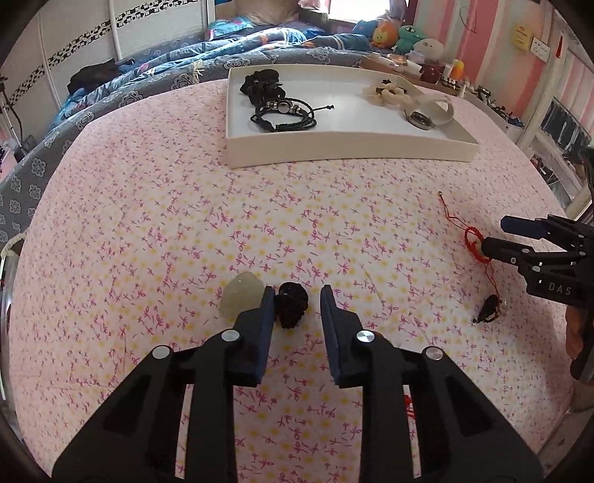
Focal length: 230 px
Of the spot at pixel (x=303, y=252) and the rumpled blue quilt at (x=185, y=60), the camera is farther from the rumpled blue quilt at (x=185, y=60).
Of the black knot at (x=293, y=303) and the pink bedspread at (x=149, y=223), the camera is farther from the pink bedspread.
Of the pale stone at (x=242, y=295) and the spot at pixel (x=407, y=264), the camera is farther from the spot at pixel (x=407, y=264).
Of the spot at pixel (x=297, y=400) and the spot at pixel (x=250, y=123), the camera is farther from the spot at pixel (x=250, y=123).
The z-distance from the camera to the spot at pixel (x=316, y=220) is 17.2 cm.
